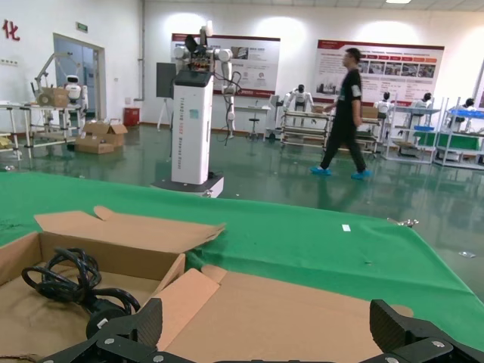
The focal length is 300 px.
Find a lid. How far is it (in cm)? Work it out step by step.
Pixel: (162, 234)
Edges: (38, 214), (208, 240)
Span in pixels = sqrt((208 - 38)**2 + (240 - 214)**2) = 172 px
Actual span ~ 30.9 cm
Distance from the camera = focal length * actual span / span in pixels = 300 * 30.9 / 172 = 53.9 cm
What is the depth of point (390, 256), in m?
0.58
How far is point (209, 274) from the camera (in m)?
0.46
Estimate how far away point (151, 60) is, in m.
6.94
